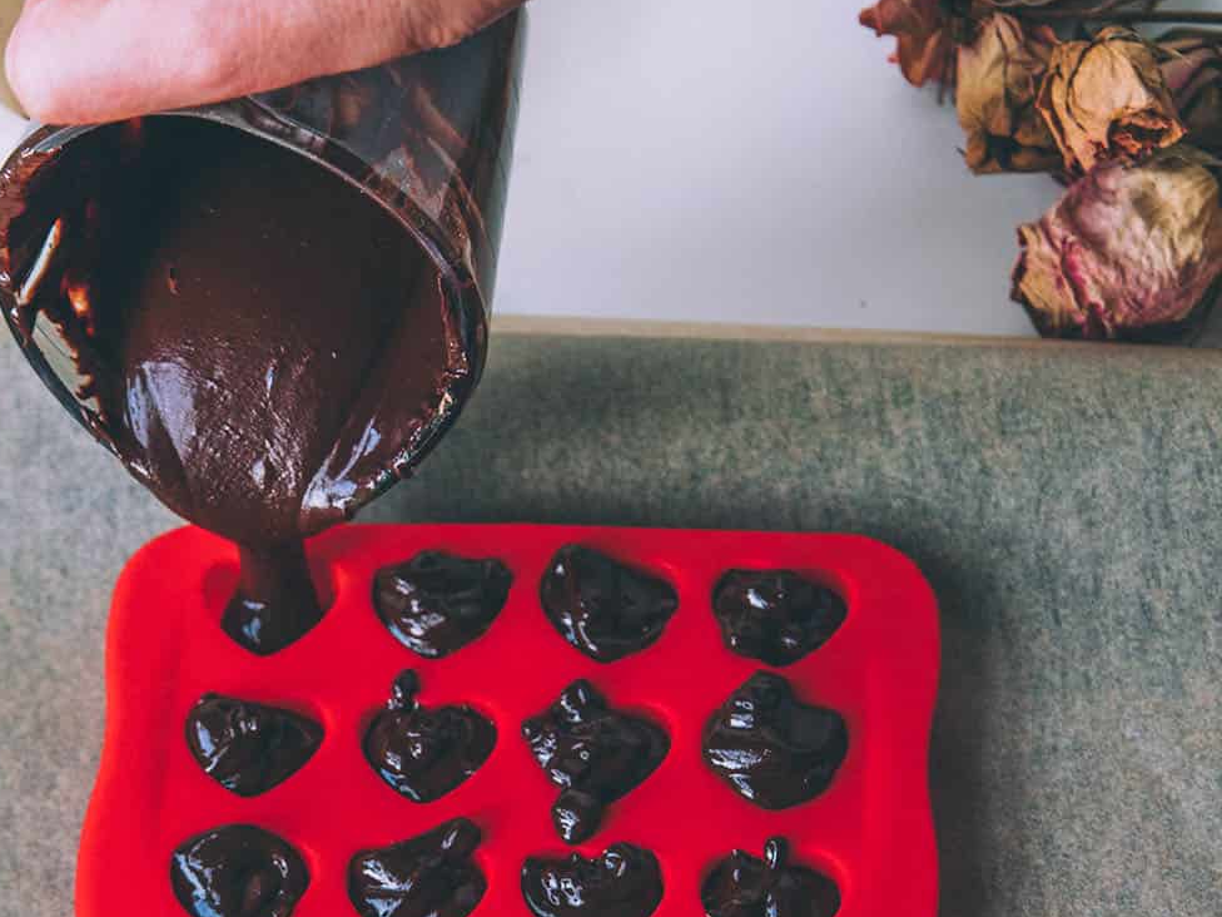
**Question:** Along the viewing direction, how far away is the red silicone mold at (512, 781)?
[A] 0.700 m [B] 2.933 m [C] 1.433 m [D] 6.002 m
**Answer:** A

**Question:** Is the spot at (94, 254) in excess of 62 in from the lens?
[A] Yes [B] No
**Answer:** B

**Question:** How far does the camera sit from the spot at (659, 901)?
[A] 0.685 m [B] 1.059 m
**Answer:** A

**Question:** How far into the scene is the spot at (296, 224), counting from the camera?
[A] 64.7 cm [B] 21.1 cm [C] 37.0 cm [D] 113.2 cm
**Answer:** A

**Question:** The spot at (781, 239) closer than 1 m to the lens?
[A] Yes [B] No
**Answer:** A

